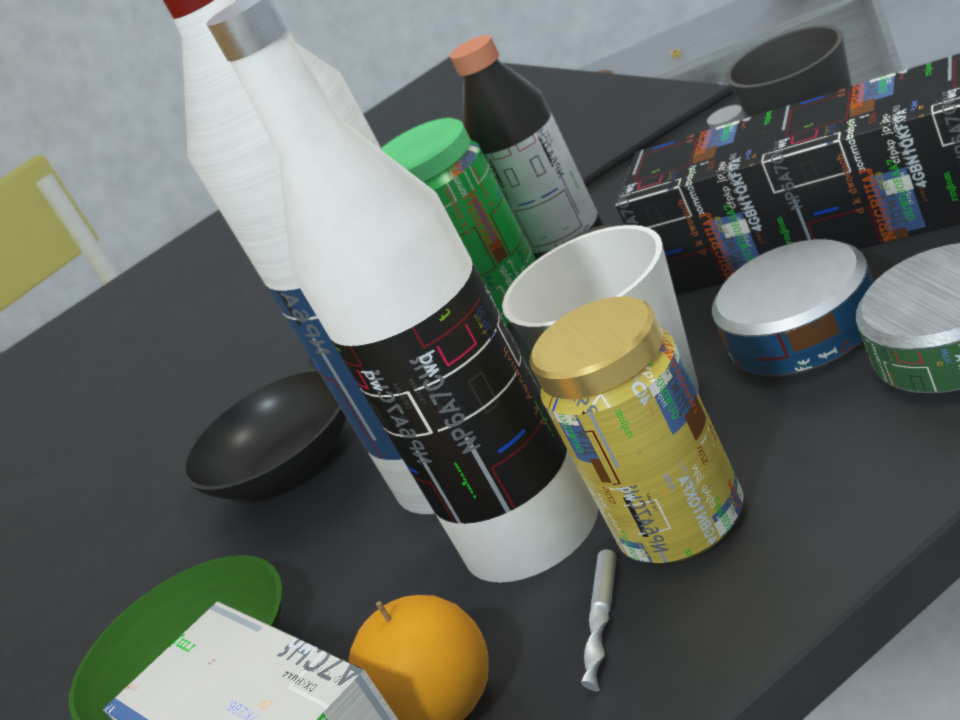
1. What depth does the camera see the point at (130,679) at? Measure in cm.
76 centimeters.
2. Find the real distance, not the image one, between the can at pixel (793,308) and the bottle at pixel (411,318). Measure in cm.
21 centimeters.
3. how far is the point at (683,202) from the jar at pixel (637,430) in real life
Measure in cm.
25 centimeters.
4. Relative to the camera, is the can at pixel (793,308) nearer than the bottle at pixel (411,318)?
Nope.
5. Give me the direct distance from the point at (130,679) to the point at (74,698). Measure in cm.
4 centimeters.
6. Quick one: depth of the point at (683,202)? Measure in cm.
82 centimeters.
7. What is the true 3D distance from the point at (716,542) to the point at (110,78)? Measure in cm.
342 centimeters.
